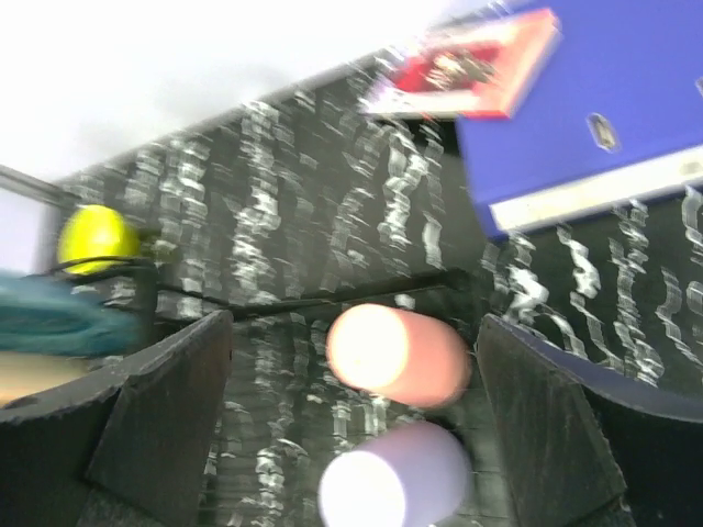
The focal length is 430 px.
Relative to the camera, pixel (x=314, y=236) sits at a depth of 55.4 centimetres.
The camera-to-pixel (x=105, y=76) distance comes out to 60.1 centimetres.
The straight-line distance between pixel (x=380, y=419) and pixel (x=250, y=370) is 18.3 centimetres.
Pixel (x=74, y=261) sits 67.7 centimetres from the camera.
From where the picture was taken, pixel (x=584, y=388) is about 8.3 centimetres away.
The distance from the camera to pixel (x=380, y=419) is 45.1 centimetres.
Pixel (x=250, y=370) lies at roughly 54.0 centimetres from the camera.
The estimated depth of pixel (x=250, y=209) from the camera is 61.6 centimetres.
